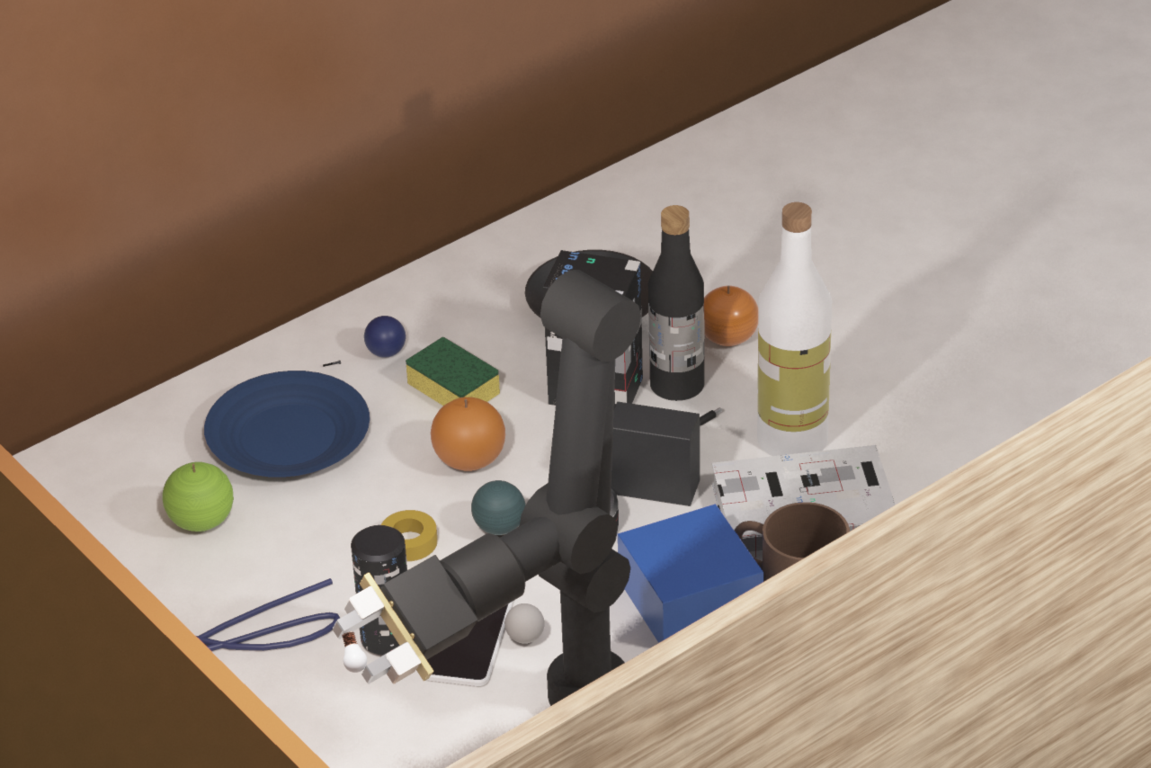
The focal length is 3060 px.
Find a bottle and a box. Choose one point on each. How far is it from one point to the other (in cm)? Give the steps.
Bottle: at (794, 345), depth ≈ 315.9 cm
Box: at (655, 453), depth ≈ 317.1 cm
Offset in the image plane ≈ 18.1 cm
Depth offset = 317.1 - 315.9 = 1.2 cm
Straight-line distance = √(offset in the image plane² + depth offset²) = √(18.1² + 1.2²) = 18.1 cm
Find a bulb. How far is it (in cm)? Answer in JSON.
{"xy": [353, 654], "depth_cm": 266.4}
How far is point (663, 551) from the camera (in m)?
3.056
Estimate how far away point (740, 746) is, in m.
2.563
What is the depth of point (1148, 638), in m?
2.926
